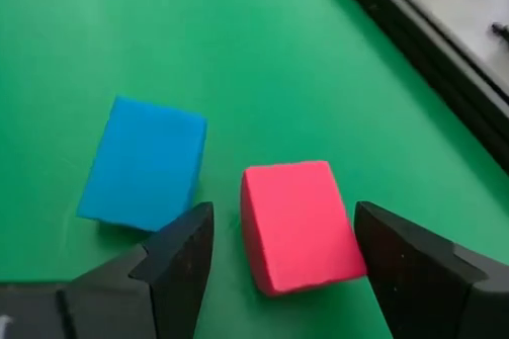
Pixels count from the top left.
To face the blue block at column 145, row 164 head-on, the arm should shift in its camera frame up.
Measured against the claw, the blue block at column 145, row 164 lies left.
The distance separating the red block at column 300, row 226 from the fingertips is 14 mm.
